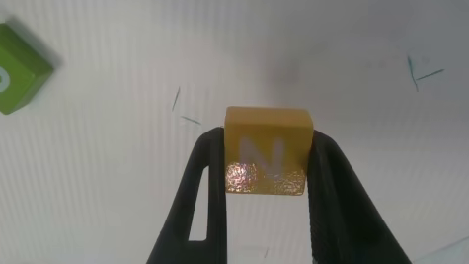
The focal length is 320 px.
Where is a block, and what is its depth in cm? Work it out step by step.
Pixel: (269, 132)
Endpoints: (266, 193), (269, 108)
Size in pixels = sqrt((269 - 266)^2 + (193 - 108)^2) = 85 px
Physical size ≈ 3.1 cm
Distance = focal length * physical size / size in pixels = 320 * 3.1 / 85 = 11.7 cm
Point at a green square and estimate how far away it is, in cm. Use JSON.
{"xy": [1, 67], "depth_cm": 14.3}
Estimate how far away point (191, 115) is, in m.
0.17
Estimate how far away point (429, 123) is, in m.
0.16
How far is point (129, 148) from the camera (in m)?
0.18
